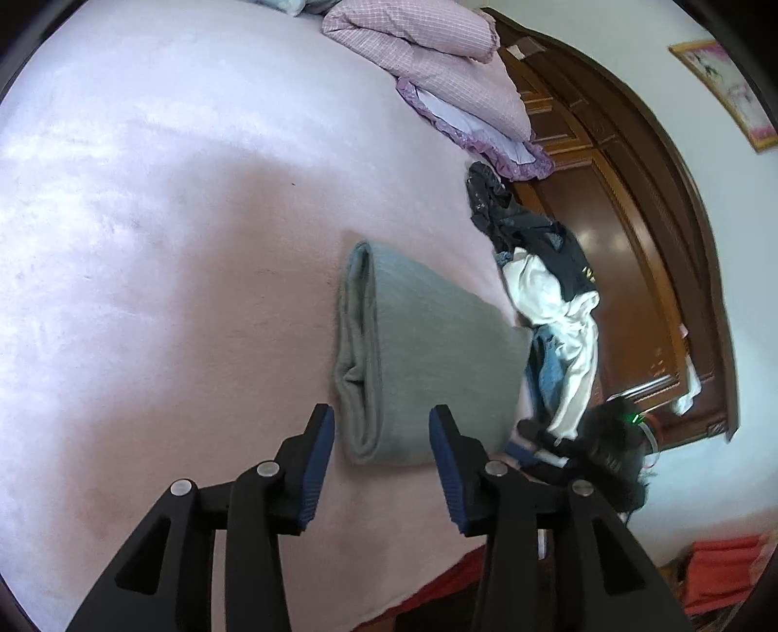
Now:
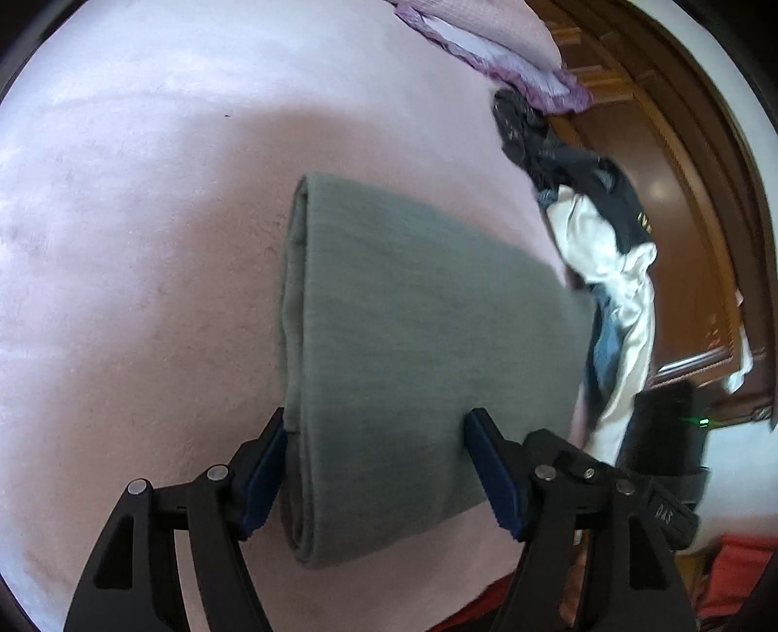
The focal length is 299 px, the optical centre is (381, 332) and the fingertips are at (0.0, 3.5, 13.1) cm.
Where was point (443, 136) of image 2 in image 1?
[429, 211]
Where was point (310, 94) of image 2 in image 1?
[343, 174]
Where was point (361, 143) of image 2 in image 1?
[377, 217]
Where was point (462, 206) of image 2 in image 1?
[442, 267]
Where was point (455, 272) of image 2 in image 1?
[444, 313]
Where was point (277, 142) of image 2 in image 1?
[327, 212]
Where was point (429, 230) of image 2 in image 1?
[430, 283]
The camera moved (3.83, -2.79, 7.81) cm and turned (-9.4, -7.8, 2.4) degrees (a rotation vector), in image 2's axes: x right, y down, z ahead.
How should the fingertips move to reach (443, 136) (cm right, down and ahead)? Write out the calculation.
Match in image 1: (429, 211)
Lens distortion: too large to triangulate
Depth by eye ≈ 22.4 cm
Right of the camera ≈ 5.7 cm
Down from the camera ≈ -17.7 cm
Offset = (right, down, depth) - fingertips = (5.7, -17.7, 22.4) - (0.0, 3.5, 13.1) = (5.7, -21.2, 9.3) cm
Between the fingers? no
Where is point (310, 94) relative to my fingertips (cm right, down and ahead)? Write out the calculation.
Match in image 1: (343, 174)
Lens distortion: too large to triangulate
Depth by eye ≈ 15.1 cm
Right of the camera ≈ -4.8 cm
Down from the camera ≈ -16.2 cm
Offset = (right, down, depth) - fingertips = (-4.8, -16.2, 15.1) - (0.0, 3.5, 13.1) = (-4.8, -19.7, 2.0) cm
Between the fingers? no
